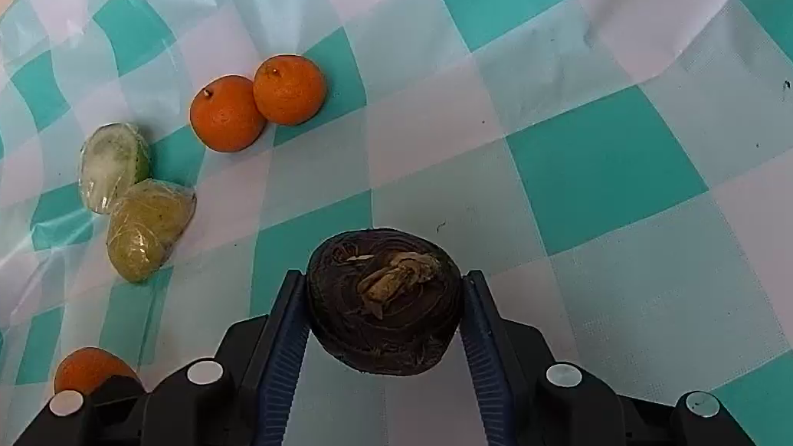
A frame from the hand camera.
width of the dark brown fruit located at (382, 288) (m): 0.04
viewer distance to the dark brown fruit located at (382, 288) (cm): 11
